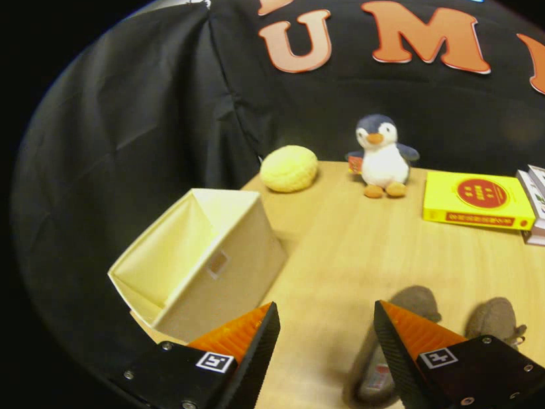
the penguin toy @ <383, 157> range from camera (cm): 46.1
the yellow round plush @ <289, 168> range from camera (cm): 57.3
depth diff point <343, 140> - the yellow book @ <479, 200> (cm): 50.1
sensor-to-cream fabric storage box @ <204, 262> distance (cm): 24.2
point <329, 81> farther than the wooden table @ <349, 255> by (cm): 26.8
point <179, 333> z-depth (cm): 20.3
